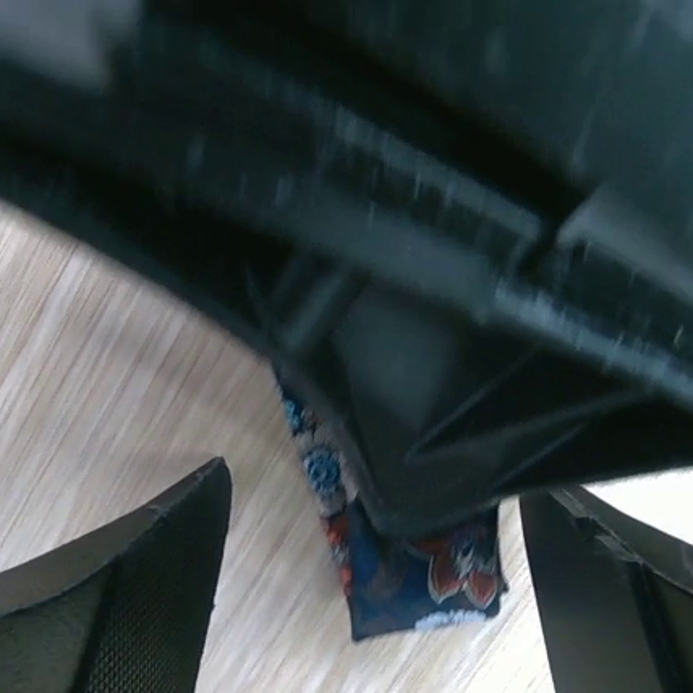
Measured from the fingertips, the navy floral fabric necktie is 3 cm away.
